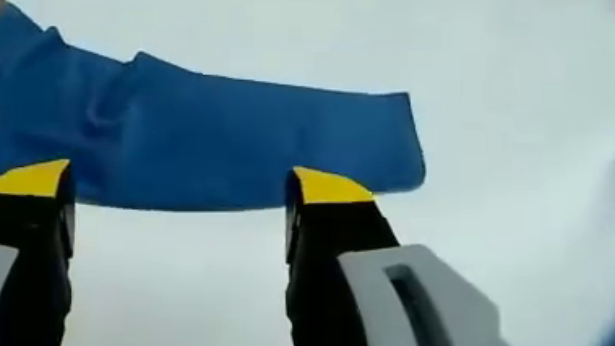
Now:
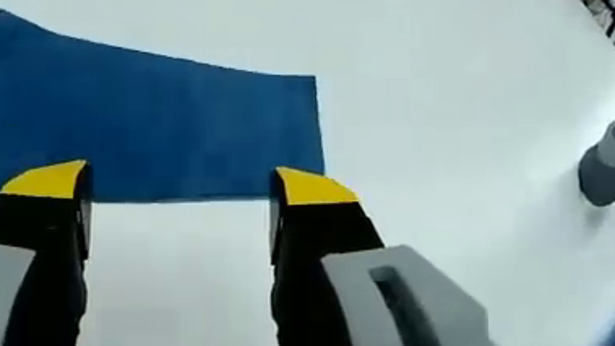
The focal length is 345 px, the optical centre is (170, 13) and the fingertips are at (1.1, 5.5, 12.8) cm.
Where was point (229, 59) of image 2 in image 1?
[334, 82]
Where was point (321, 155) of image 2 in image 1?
[423, 167]
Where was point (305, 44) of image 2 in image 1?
[389, 60]
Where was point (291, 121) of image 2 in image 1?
[394, 135]
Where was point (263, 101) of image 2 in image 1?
[371, 119]
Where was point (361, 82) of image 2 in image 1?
[441, 94]
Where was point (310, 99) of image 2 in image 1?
[407, 114]
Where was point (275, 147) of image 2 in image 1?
[381, 159]
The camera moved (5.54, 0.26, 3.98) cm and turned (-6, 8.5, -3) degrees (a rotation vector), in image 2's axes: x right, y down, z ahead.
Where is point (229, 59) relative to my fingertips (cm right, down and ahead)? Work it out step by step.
Same point in image 1: (334, 82)
Lens distortion: too large to triangulate
Estimated depth ≈ 24.0 cm
Right of the camera = (x - centre x) · depth / focal length = (229 - 170) · 24.0 / 345 = 4.1 cm
Down from the camera = (y - centre y) · depth / focal length = (59 - 13) · 24.0 / 345 = 3.2 cm
From the fingertips = (right, down, depth) - fingertips = (4.1, 3.2, 24.0) - (1.1, 5.5, 12.8) = (3.0, -2.3, 11.2) cm
Between the fingers? no
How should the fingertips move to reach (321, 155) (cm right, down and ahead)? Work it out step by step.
Same point in image 1: (423, 167)
Lens distortion: too large to triangulate
Estimated depth ≈ 18.1 cm
Right of the camera ≈ 9.1 cm
Down from the camera ≈ 8.6 cm
From the fingertips = (right, down, depth) - fingertips = (9.1, 8.6, 18.1) - (1.1, 5.5, 12.8) = (8.0, 3.1, 5.3) cm
Between the fingers? no
